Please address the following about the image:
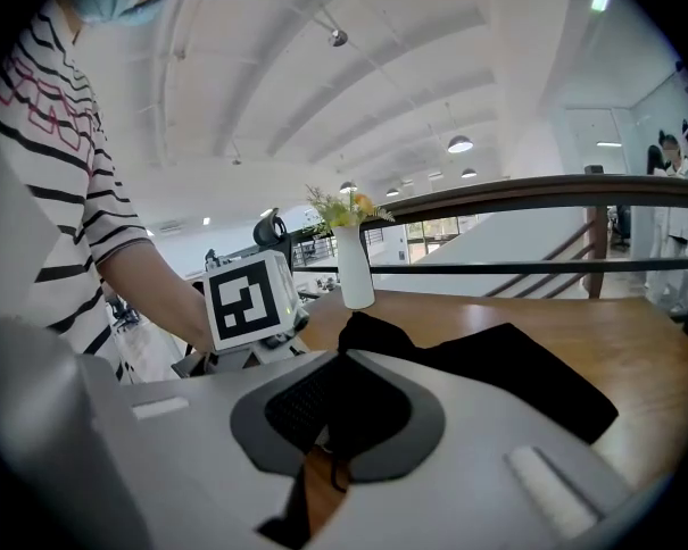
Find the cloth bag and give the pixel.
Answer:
[529, 374]

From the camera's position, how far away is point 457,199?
402mm

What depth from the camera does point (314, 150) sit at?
13.637 feet

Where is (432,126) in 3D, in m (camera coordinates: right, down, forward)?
(2.155, -3.573, 3.066)

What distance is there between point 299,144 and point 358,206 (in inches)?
193.74

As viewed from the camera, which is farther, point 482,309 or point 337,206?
point 337,206

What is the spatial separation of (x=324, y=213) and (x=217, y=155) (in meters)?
4.234

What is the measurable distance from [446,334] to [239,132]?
4.634 meters

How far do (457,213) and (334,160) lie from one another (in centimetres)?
545.7

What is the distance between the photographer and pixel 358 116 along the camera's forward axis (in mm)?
2985

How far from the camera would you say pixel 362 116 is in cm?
298.8

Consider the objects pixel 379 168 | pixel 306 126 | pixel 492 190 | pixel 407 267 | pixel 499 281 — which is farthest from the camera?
pixel 379 168

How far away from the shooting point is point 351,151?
4.285 meters

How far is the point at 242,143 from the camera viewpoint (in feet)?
9.432

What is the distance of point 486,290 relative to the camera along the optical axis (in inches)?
57.24

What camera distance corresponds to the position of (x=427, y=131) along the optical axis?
10.693 feet

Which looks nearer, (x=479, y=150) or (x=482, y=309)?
(x=482, y=309)

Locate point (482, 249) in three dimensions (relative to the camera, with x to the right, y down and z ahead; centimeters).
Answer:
(142.7, -25.1, 147.6)
